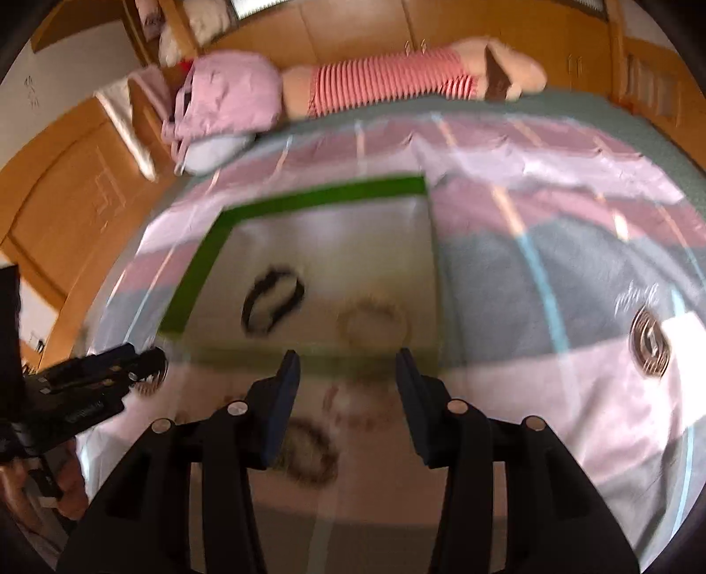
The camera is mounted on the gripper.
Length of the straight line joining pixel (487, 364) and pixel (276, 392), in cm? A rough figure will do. Approximately 19 centimetres.
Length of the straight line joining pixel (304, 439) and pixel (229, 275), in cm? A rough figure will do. Approximately 24 centimetres.
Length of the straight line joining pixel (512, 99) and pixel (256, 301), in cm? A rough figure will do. Approximately 89 centimetres.
